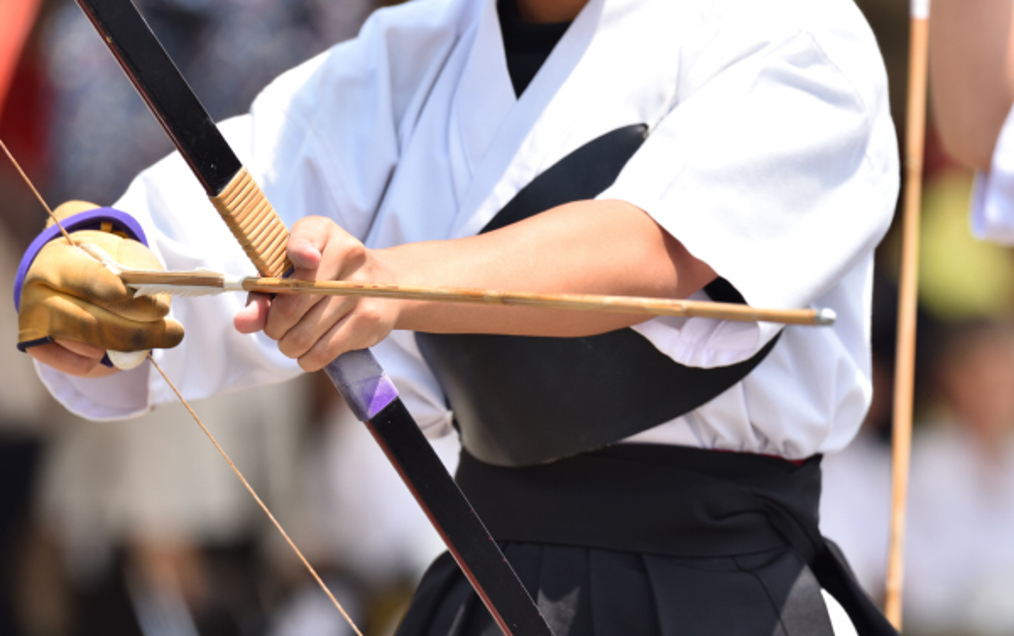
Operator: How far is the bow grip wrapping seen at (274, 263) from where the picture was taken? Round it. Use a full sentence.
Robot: As far as I can tell, the bow grip wrapping seen at (274, 263) is 101 cm from the camera.
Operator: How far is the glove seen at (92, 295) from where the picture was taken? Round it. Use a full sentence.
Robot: As far as I can tell, the glove seen at (92, 295) is 106 cm from the camera.
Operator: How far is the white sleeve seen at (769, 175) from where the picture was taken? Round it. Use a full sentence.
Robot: As far as I can tell, the white sleeve seen at (769, 175) is 110 cm from the camera.
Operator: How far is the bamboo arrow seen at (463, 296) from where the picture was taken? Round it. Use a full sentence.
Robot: As far as I can tell, the bamboo arrow seen at (463, 296) is 92 cm from the camera.
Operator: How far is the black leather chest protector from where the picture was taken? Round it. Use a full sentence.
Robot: As far as I can tell, the black leather chest protector is 123 cm from the camera.
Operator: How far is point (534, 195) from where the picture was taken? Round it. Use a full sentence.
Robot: As far as I can tell, point (534, 195) is 123 cm from the camera.
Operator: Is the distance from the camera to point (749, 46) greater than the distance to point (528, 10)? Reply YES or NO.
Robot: NO.
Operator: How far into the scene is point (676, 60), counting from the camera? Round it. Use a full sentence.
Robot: Point (676, 60) has a depth from the camera of 122 cm.
